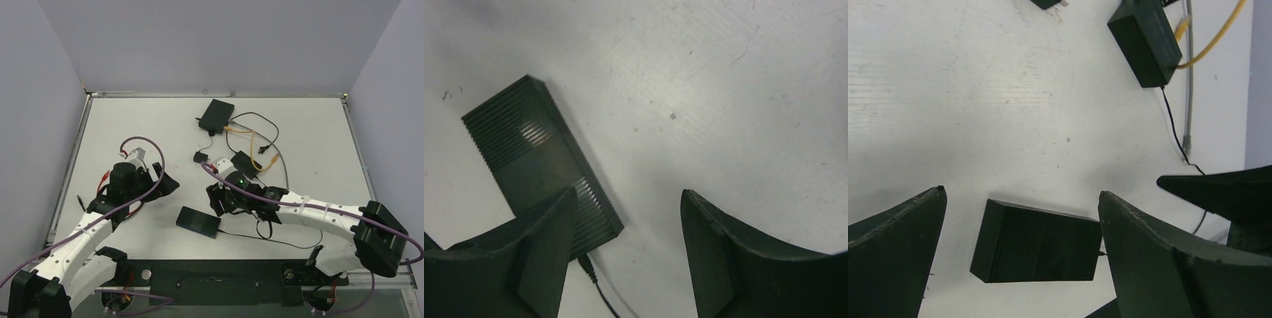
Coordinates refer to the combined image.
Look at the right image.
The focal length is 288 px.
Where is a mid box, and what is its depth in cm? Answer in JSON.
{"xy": [1145, 39], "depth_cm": 32.5}
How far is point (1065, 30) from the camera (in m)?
0.298
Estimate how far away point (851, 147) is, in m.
0.192
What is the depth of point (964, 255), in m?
0.249
